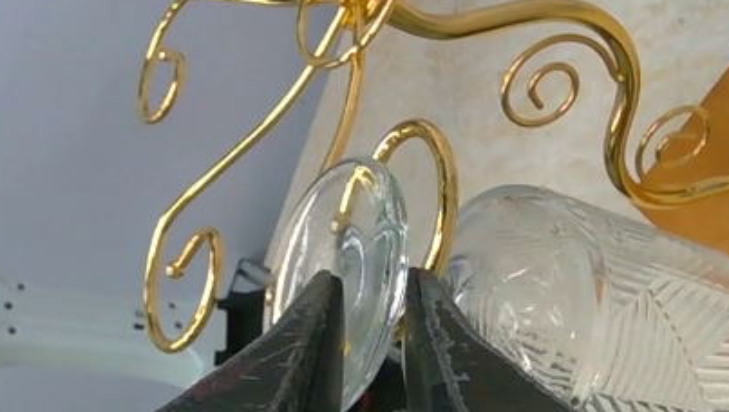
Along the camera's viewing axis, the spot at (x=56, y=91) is 83.5 centimeters out.
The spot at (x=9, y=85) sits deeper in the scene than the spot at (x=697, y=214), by 35.1 centimeters.
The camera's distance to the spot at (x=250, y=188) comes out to 96.8 centimeters.
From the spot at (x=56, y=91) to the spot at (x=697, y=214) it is 65.7 centimeters.
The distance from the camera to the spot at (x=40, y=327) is 56.6 centimeters.
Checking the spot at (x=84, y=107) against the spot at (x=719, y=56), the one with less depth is the spot at (x=719, y=56).
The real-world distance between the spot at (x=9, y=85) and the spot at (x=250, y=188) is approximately 29.3 centimeters.
